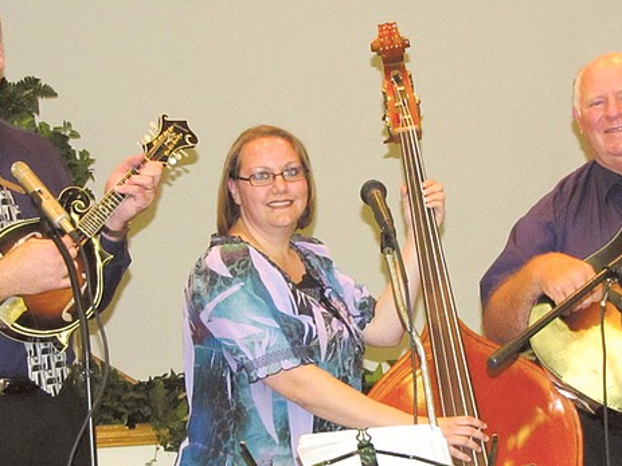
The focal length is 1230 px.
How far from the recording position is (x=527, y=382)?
2975 mm

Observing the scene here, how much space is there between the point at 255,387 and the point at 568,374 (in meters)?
0.82

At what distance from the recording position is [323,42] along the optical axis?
5403mm

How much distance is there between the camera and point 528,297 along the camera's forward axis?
326 cm

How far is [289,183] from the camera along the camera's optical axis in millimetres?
3248

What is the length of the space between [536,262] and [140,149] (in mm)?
2427

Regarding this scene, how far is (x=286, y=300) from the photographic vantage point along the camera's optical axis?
10.1 ft

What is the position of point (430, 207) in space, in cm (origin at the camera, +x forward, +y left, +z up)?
(320, -31, 7)

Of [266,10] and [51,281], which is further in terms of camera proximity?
[266,10]

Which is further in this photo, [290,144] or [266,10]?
[266,10]

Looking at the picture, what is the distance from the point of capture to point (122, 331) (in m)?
5.21

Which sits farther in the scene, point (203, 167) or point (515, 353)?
point (203, 167)

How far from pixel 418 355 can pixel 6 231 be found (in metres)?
1.06

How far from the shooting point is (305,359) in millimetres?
2987

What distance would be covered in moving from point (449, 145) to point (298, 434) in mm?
2617

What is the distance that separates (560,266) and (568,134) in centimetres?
239

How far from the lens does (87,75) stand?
5323mm

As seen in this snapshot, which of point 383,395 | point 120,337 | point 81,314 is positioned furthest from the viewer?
point 120,337

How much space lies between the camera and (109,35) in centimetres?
534

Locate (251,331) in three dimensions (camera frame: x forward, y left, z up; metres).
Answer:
(2.99, 0.14, -0.24)

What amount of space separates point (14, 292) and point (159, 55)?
2.69 metres

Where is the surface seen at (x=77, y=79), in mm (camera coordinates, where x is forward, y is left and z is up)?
(5320, 1001, 656)

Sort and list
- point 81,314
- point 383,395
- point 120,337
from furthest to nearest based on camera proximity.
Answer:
point 120,337 → point 383,395 → point 81,314
